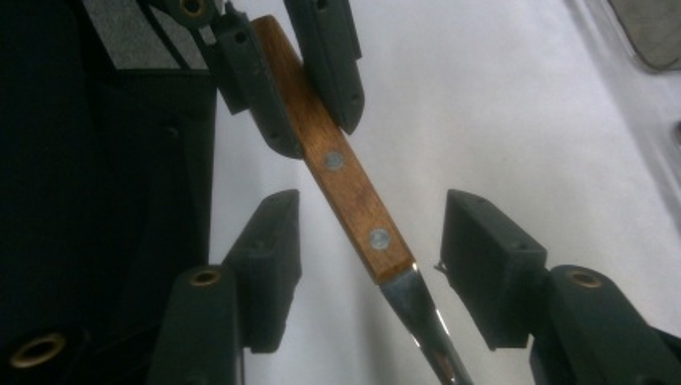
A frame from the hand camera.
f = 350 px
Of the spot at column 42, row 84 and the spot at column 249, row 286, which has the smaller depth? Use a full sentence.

Between the spot at column 42, row 84 and the spot at column 249, row 286, the one more in the foreground is the spot at column 249, row 286.

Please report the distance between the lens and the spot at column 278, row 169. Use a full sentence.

As far as I can tell, the spot at column 278, row 169 is 7 inches from the camera.

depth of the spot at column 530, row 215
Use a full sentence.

The spot at column 530, row 215 has a depth from the camera of 6 inches.

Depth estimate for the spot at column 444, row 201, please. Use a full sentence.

The distance between the lens and the spot at column 444, row 201 is 7 inches.

